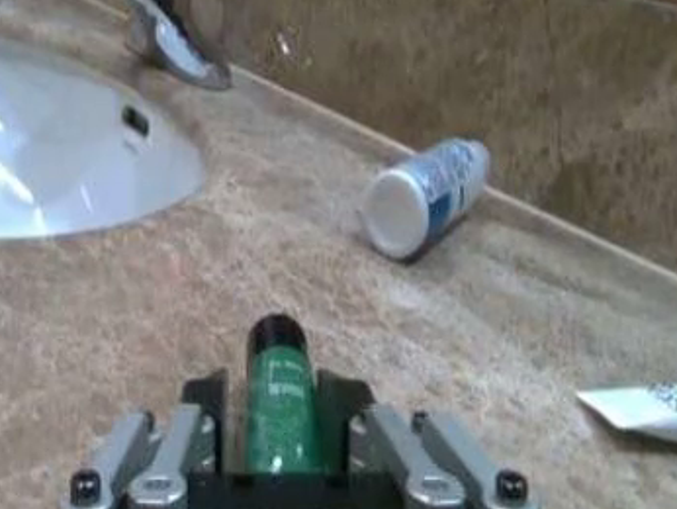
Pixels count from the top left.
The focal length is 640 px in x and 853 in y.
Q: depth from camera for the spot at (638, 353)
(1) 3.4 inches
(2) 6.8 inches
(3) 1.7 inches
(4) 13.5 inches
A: (4)
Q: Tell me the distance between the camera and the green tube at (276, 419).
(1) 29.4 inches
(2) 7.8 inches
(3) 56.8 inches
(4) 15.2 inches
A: (2)
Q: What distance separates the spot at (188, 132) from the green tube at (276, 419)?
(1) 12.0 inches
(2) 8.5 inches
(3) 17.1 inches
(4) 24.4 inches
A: (1)
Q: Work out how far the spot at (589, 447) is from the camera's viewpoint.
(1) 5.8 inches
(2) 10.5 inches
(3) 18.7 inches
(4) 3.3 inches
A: (2)
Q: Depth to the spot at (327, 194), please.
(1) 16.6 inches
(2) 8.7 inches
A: (1)
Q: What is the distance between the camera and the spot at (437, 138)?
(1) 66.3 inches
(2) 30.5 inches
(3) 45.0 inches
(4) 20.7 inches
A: (4)
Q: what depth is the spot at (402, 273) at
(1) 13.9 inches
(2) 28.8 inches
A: (1)
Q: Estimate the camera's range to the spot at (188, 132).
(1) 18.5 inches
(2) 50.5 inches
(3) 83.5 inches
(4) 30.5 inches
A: (1)
